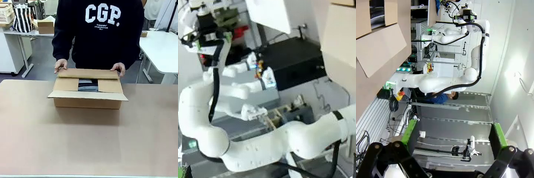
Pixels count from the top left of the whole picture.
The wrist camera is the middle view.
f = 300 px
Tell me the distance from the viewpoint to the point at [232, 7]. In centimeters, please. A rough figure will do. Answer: It's 592 centimeters away.
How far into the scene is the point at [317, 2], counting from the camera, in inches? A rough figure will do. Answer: 42 inches.
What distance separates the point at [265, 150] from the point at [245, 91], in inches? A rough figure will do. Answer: Looks like 75 inches.
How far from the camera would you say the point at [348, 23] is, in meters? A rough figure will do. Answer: Close to 0.64 meters.
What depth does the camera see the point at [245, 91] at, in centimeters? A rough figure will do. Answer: Estimated at 298 centimeters.
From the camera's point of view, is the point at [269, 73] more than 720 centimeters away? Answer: no
